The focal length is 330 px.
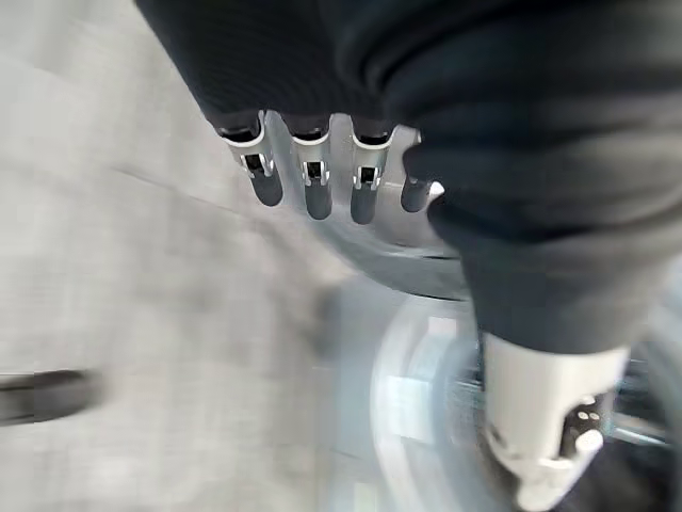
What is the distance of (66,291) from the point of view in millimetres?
497

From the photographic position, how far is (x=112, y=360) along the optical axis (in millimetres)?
521

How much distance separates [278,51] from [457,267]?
1.406 ft

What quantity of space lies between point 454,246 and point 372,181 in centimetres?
10.5

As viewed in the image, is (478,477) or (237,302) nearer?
(478,477)

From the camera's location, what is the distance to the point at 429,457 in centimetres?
50.2

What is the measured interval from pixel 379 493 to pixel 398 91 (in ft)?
1.939

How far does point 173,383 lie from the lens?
0.568 metres

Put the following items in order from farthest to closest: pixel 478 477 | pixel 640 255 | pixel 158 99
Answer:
pixel 158 99 → pixel 478 477 → pixel 640 255

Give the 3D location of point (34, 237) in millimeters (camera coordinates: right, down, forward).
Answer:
(-453, -54, 483)

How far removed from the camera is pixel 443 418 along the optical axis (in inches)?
20.78

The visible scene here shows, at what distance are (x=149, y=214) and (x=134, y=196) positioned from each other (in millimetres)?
37

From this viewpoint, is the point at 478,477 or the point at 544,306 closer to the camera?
the point at 544,306

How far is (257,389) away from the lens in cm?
65.8

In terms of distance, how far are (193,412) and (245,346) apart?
0.464ft

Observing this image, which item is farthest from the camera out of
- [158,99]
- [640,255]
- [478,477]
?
[158,99]

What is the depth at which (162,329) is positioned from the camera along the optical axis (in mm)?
572

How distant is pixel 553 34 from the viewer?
1.62 inches

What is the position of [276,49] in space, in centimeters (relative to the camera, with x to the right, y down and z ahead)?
(-1.4, -4.6, 6.8)

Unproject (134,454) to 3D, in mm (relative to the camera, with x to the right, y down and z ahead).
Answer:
(-331, 280, 519)

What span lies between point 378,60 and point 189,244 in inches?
25.25

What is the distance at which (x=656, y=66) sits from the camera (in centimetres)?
4.0

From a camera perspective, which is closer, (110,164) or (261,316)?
(110,164)
